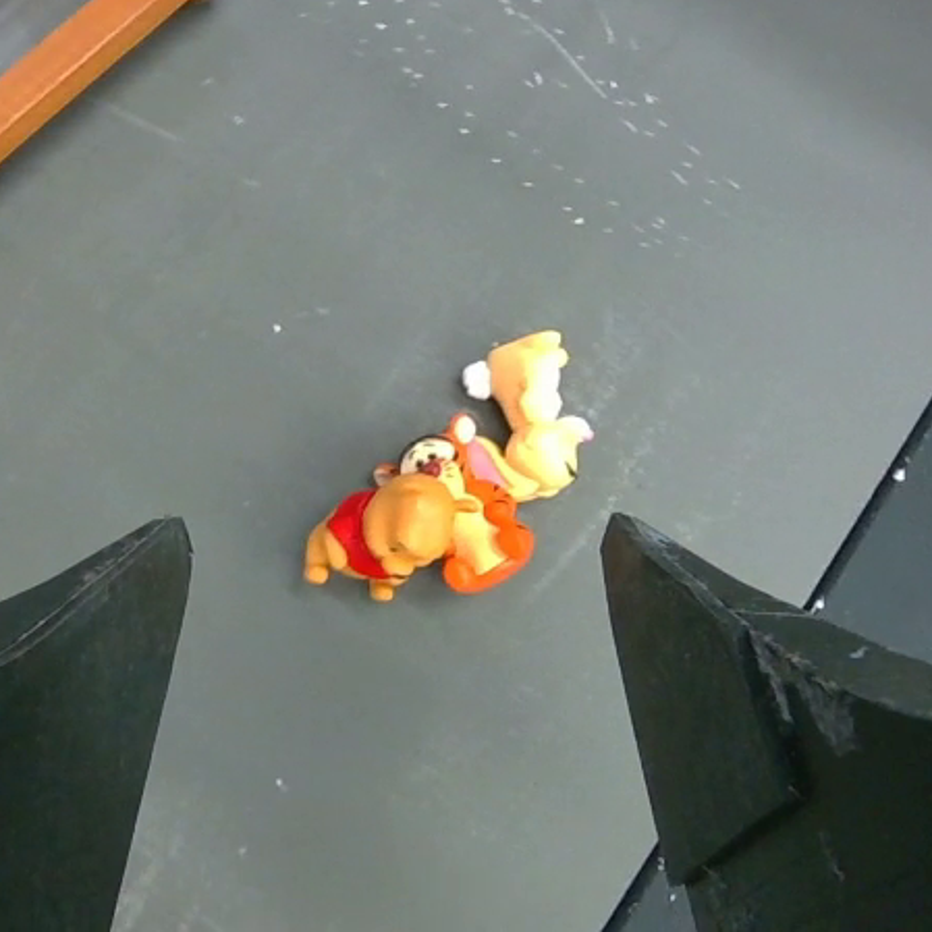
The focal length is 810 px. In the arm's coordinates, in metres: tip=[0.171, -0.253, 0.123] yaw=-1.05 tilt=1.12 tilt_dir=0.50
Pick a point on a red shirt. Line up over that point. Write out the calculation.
Red shirt: pixel (345, 526)
Going straight down, the gripper lands at: (382, 574)
Error right in the image ~ -0.011 m
Error up in the image ~ 0.013 m
Image right, in the arm's axes = (cos(yaw), sin(yaw)) = (cos(-1.05), sin(-1.05)) = (0.498, -0.867)
Image up, in the arm's axes = (-sin(yaw), cos(yaw)) = (0.867, 0.498)
Move = error right * image right + error up * image up = -0.011 * (0.498, -0.867) + 0.013 * (0.867, 0.498) = (0.006, 0.016) m
Target = tip + move = (0.171, -0.253) + (0.006, 0.016) = (0.177, -0.237) m
Distance to move = sqrt(0.006**2 + 0.016**2) = 0.017 m
Lined up to begin with (within 0.02 m)? 0.017 < 0.02, so yes
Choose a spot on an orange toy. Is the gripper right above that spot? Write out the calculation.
Orange toy: pixel (387, 532)
Going straight down, the gripper lands at: (382, 574)
Error right in the image ~ 0.001 m
Error up in the image ~ 0.010 m
Image right, in the arm's axes = (cos(yaw), sin(yaw)) = (cos(-1.05), sin(-1.05)) = (0.498, -0.867)
Image up, in the arm's axes = (-sin(yaw), cos(yaw)) = (0.867, 0.498)
Move = error right * image right + error up * image up = 0.001 * (0.498, -0.867) + 0.010 * (0.867, 0.498) = (0.009, 0.004) m
Target = tip + move = (0.171, -0.253) + (0.009, 0.004) = (0.180, -0.249) m
Distance to move = sqrt(0.009**2 + 0.004**2) = 0.010 m
Lined up (within 0.02 m)? 0.010 < 0.02, so yes
